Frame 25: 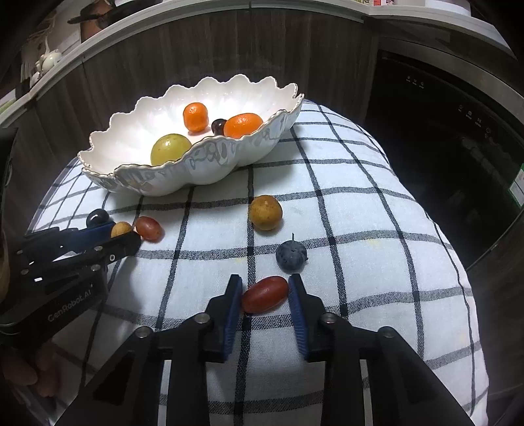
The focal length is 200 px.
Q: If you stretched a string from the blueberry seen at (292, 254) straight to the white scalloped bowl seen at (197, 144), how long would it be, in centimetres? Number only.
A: 9.3
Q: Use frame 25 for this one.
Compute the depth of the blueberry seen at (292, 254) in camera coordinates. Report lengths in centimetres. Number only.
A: 12.9
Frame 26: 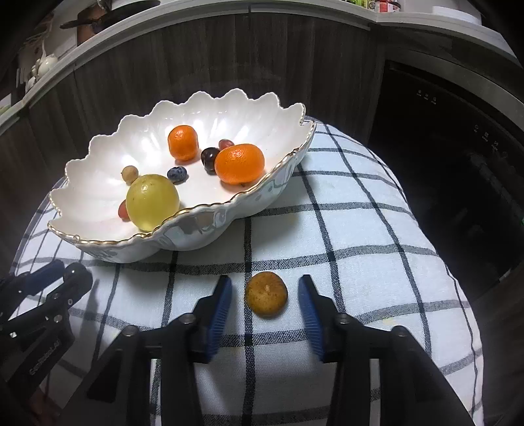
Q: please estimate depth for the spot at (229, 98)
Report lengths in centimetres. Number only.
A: 26.5
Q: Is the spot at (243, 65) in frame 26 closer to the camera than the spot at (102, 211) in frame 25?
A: No
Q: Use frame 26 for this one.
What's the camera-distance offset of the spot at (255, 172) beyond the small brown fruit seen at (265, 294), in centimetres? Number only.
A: 7.5
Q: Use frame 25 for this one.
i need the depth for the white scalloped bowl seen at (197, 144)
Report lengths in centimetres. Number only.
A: 11.5
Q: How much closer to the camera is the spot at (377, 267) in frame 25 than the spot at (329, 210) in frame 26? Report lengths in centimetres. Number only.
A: 4.9
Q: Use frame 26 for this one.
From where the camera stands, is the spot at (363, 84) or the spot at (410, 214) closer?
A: spot at (410, 214)
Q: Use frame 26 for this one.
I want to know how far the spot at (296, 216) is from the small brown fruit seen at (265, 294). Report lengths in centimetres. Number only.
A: 8.5
